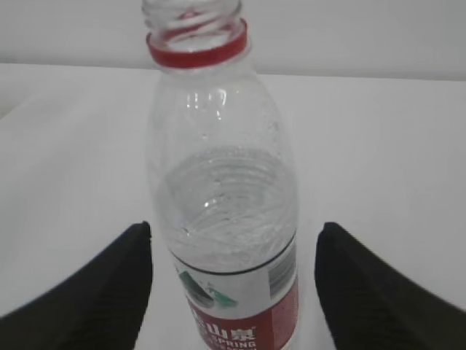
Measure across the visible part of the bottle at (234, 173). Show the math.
Real span ~ 15.2 cm
Edge pixels: (148, 179), (293, 169)
Apparent span = sqrt((293 - 148)**2 + (179 - 169)**2) = 145 px
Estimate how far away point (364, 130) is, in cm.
40.4
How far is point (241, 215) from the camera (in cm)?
13.0
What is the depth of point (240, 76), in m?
0.534
